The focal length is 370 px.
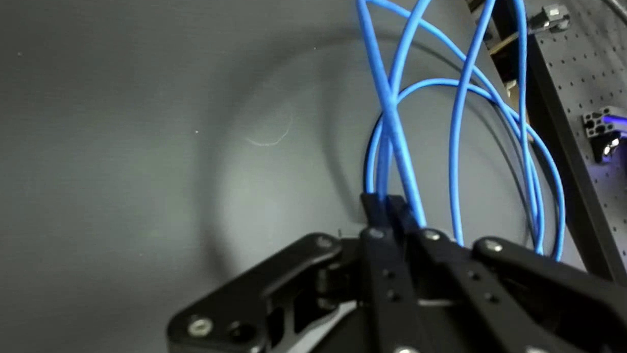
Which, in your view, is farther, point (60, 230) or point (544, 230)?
point (544, 230)

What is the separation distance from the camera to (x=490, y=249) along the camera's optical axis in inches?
4.65

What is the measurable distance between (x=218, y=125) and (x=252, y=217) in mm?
70

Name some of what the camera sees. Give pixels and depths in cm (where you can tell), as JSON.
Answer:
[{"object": "blue cable", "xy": [393, 115]}, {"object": "perforated panel", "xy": [588, 69], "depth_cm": 49.6}]

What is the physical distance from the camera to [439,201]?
1.139ft

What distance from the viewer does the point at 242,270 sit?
0.253 m

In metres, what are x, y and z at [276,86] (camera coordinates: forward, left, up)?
(0.297, 0.029, 0.071)

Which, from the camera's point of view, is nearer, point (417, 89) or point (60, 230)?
point (60, 230)

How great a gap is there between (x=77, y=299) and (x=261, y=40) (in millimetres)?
219

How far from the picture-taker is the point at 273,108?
0.292m

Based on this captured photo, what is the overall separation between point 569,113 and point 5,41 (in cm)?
54.1

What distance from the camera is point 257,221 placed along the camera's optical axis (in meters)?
0.266

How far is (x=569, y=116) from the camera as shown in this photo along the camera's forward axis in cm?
45.0

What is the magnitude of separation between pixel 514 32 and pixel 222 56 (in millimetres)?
377

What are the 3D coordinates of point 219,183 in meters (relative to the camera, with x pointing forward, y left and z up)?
(0.260, 0.065, -0.005)

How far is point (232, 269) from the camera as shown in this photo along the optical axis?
0.822ft

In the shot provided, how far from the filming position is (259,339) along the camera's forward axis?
0.086m

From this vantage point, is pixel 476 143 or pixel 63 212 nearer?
pixel 63 212
